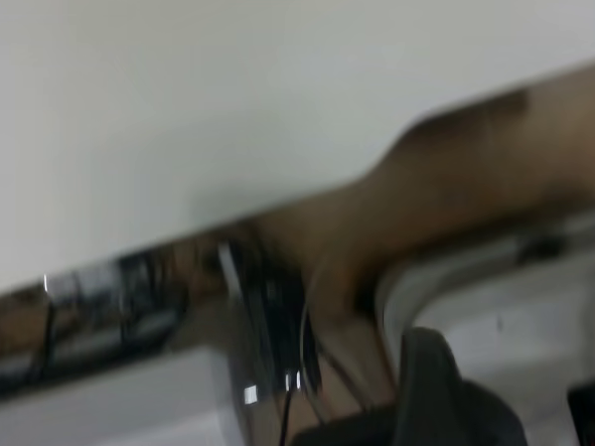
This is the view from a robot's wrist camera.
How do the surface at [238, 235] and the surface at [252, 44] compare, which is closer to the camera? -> The surface at [252, 44]
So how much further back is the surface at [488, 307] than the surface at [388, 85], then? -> 48.3 centimetres
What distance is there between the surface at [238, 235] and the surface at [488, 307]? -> 45.4 centimetres
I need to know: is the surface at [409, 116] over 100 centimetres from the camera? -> No
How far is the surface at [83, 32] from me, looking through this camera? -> 39.2 centimetres
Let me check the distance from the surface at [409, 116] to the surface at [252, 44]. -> 11.0 centimetres
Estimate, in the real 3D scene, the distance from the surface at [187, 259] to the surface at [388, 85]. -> 75.6 centimetres
